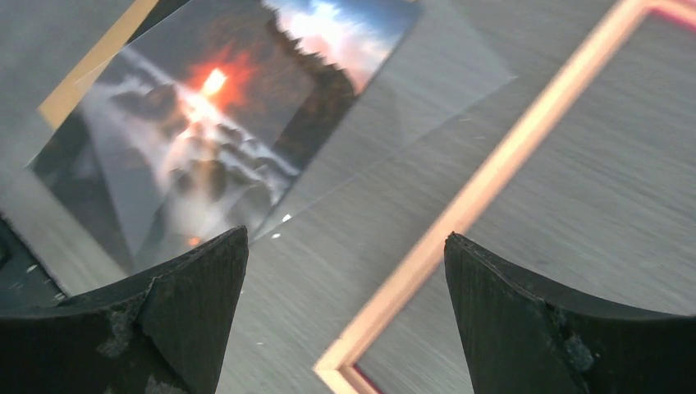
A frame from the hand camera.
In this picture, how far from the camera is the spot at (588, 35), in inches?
It's 12.1 inches away.
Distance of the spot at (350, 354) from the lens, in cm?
Depth: 28.7 centimeters.
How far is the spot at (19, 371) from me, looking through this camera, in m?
About 0.053 meters.
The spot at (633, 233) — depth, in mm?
The spot at (633, 233) sits about 269 millimeters away.
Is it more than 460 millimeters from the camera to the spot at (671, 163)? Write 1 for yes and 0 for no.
0
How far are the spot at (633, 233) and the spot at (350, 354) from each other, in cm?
Best guess: 23.9 centimeters.
